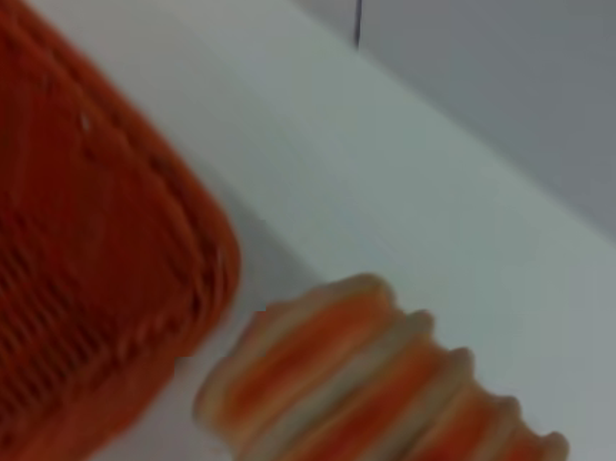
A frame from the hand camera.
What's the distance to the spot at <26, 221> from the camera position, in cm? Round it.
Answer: Approx. 38 centimeters.
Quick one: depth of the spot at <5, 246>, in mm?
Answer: Approx. 379 millimeters.
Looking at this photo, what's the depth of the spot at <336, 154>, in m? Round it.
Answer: Approx. 0.41 meters.
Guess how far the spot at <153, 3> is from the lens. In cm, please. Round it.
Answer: Approx. 44 centimeters.
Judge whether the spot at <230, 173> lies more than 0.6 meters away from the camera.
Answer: No.
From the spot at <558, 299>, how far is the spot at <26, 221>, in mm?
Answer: Approx. 234 millimeters.
